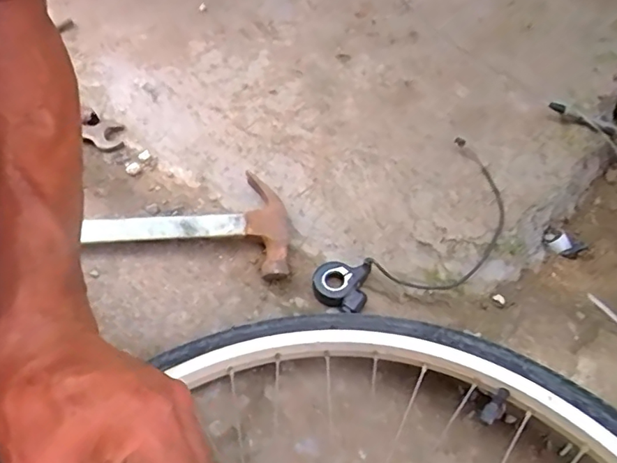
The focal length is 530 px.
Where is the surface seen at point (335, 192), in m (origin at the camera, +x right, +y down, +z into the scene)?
(0.031, -0.045, 0.616)

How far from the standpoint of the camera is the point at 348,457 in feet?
1.547

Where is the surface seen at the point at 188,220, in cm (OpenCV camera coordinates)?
(-13.6, -1.2, 59.6)

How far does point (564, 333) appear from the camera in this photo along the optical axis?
54.9 centimetres

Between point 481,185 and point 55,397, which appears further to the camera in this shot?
point 481,185

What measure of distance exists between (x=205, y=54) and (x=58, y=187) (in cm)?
48.4

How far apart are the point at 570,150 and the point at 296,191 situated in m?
0.332

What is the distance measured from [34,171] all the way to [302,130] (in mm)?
400

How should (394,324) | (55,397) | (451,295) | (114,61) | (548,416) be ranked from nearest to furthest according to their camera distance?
1. (55,397)
2. (548,416)
3. (394,324)
4. (451,295)
5. (114,61)

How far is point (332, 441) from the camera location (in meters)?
0.479

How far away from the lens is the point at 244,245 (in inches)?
23.97

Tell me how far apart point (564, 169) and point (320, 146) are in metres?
0.288

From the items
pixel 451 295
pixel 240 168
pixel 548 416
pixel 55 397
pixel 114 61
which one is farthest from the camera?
pixel 114 61

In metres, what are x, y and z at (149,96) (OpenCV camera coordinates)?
(-0.214, -0.181, 0.709)

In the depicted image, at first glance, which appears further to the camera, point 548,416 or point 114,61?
point 114,61

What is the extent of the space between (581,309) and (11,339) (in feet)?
1.763

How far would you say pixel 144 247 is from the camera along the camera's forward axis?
0.601m

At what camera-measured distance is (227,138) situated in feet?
2.181

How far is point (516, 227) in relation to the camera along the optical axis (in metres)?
0.591

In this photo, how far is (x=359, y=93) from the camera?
680 mm

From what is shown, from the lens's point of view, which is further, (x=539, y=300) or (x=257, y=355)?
(x=539, y=300)

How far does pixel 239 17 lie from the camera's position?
0.773 metres

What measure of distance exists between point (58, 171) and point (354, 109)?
1.411 ft
